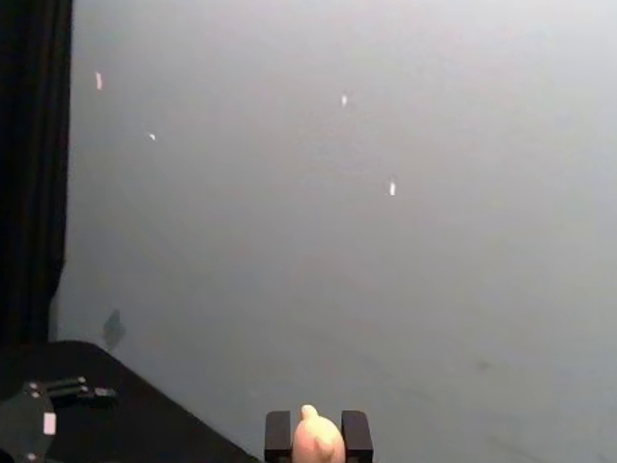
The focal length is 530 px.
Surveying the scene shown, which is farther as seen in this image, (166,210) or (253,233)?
(166,210)

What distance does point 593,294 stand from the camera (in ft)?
1.379

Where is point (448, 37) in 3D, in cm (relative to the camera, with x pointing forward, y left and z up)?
(50.3, -12.9, 18.0)

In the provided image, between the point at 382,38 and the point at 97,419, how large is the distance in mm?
578

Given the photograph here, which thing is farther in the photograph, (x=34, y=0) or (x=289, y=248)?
(x=34, y=0)

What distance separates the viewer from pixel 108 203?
0.890 m

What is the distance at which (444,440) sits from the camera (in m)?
0.498

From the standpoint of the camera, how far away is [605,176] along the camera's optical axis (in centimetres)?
41.7

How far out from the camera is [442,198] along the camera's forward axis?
19.88 inches

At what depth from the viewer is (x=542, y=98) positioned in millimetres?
448

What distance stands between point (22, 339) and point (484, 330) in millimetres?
867

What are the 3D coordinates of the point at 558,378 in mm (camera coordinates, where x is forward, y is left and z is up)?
(435, -206, -122)

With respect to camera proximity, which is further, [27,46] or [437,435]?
[27,46]

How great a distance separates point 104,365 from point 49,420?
455 mm

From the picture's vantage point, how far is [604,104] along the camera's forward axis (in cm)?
41.8

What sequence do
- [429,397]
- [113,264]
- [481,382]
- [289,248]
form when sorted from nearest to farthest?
1. [481,382]
2. [429,397]
3. [289,248]
4. [113,264]

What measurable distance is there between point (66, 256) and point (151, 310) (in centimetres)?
29.1

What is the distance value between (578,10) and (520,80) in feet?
0.209

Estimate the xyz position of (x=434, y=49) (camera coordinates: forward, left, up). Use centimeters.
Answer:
(51.2, -11.9, 17.2)

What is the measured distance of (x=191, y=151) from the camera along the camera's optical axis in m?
0.750

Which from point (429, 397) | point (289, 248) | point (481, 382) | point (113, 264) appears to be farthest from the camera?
point (113, 264)

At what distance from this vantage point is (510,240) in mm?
464

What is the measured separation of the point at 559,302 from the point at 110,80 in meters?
0.767
